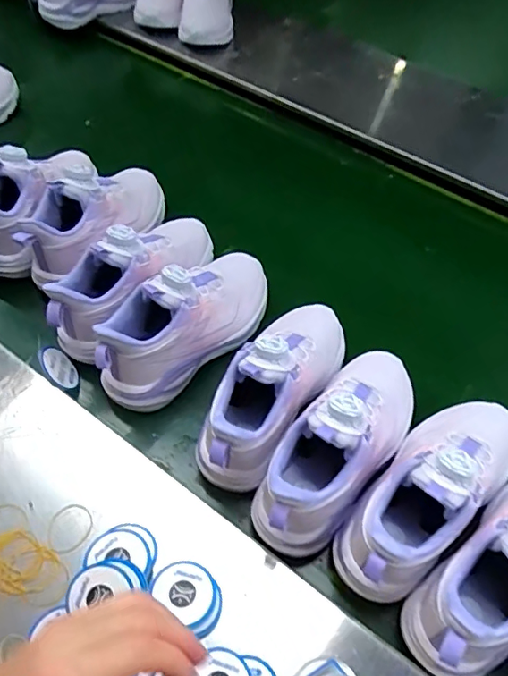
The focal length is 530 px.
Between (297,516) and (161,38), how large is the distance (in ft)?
2.831

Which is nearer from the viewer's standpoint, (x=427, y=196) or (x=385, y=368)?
(x=385, y=368)

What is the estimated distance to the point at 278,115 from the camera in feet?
2.857

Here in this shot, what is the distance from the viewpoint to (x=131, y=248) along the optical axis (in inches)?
20.93

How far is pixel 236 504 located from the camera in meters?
0.464

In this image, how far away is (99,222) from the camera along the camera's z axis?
604 mm

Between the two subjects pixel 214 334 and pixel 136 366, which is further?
pixel 214 334

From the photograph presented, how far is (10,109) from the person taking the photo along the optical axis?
822 mm

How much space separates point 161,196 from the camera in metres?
0.702

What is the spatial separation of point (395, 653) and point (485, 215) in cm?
56.8

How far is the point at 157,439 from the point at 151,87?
64.5cm

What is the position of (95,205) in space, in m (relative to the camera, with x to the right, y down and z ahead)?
(-0.173, -0.142, 0.600)

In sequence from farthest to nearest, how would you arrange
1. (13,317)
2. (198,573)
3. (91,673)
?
1. (13,317)
2. (198,573)
3. (91,673)

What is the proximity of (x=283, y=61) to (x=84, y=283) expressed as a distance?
60.1cm

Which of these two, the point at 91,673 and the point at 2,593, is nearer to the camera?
the point at 91,673

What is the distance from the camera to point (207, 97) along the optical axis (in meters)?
0.909

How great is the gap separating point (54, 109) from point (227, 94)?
10.96 inches

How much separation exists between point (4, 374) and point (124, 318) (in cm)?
13.1

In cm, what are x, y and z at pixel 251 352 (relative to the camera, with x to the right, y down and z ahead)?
(-0.2, 1.4, 45.8)

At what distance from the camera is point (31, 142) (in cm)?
82.4

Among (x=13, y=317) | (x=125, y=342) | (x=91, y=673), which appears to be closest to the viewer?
(x=91, y=673)

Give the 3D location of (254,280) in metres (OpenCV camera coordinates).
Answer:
(0.001, -0.062, 0.596)

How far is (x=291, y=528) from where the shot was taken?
0.414m
